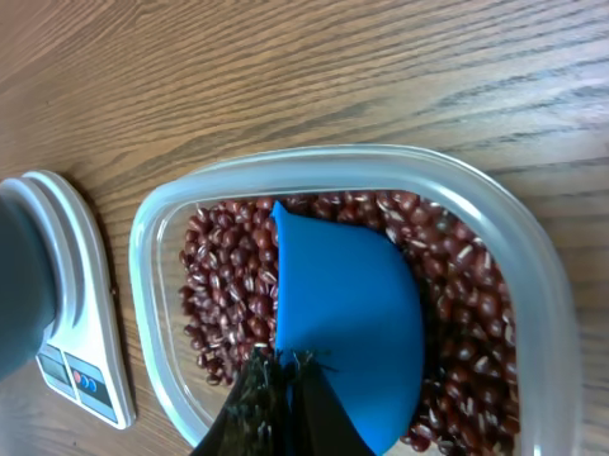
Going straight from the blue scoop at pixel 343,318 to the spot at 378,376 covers 0.02 m.
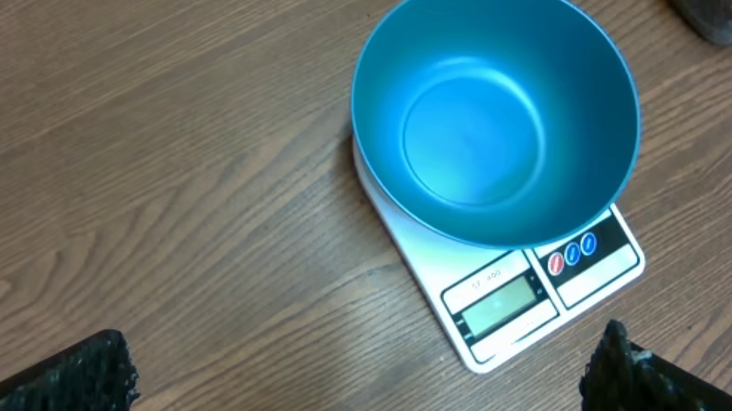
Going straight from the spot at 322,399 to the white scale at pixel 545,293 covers 0.17 m.
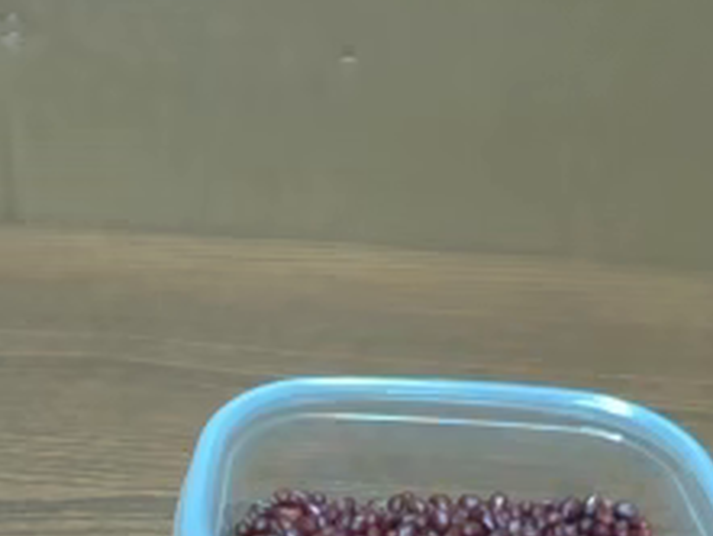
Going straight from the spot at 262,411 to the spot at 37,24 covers 0.34 m.
